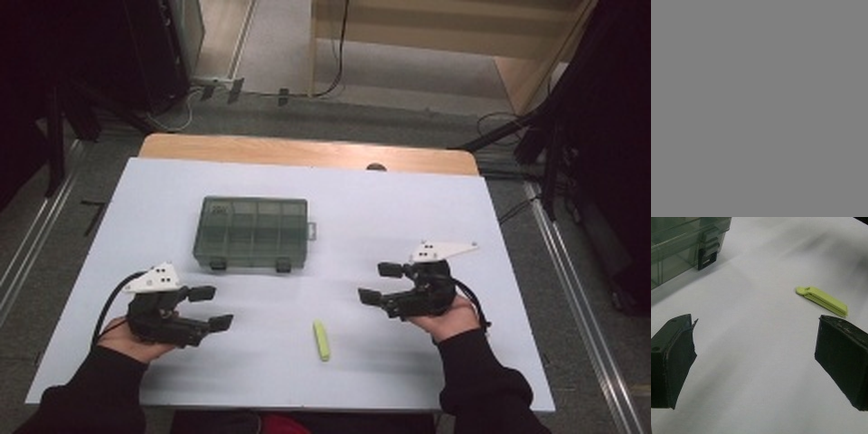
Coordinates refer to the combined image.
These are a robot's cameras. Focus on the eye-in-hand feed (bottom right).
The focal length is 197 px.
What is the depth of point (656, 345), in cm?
7.2
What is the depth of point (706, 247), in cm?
19.6
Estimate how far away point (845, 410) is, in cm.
16.5
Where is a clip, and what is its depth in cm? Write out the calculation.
Location: (823, 300)
Edge pixels: (798, 286), (847, 312)
Apparent size = √((847 - 798)² + (312 - 286)²) = 55 px
Actual size ≈ 6.4 cm
Depth = focal length × actual size / apparent size = 197 × 6.4 / 55 = 22.9 cm
